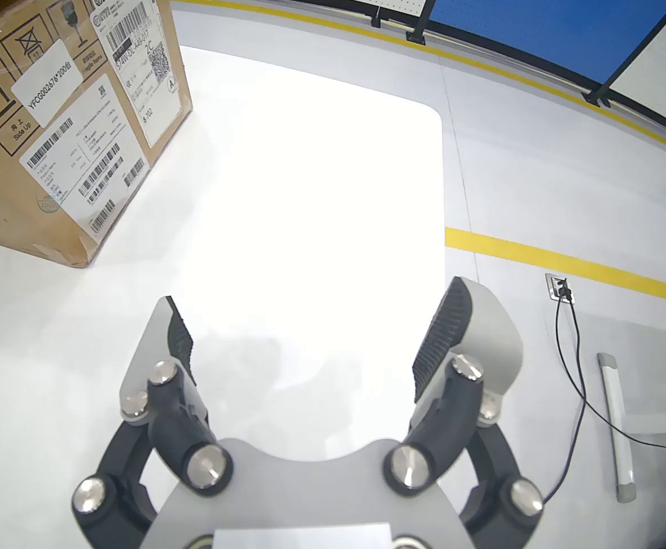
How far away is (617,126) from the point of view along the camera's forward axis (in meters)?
1.79

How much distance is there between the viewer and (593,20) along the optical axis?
1.56 m

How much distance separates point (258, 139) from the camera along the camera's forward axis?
0.32 meters

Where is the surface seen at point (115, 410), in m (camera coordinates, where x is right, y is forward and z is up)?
(-0.156, 0.188, -0.098)

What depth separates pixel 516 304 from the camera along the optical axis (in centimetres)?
96.2

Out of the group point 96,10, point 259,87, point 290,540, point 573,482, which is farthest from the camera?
point 573,482

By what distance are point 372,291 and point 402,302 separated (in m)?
0.03

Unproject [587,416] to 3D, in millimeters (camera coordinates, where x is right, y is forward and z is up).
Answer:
(781, 817, -440)

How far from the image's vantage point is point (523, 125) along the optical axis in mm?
1556

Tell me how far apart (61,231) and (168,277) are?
85 mm

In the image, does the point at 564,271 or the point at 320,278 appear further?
the point at 564,271

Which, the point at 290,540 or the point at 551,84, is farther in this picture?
the point at 551,84

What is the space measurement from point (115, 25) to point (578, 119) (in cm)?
252.5

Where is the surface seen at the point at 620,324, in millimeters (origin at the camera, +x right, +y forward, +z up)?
(1141, 1047, -202)

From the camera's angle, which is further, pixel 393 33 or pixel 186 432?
pixel 393 33

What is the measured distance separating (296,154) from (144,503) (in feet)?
1.06

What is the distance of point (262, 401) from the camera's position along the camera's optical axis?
0.21 m

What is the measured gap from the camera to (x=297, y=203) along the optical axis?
29.1cm

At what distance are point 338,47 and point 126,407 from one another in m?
2.10

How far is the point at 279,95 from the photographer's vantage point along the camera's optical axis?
0.36 meters

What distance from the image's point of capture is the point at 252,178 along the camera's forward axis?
0.967 feet

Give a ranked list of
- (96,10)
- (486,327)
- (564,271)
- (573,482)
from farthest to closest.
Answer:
(564,271) > (573,482) > (96,10) > (486,327)

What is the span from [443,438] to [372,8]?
250.1cm
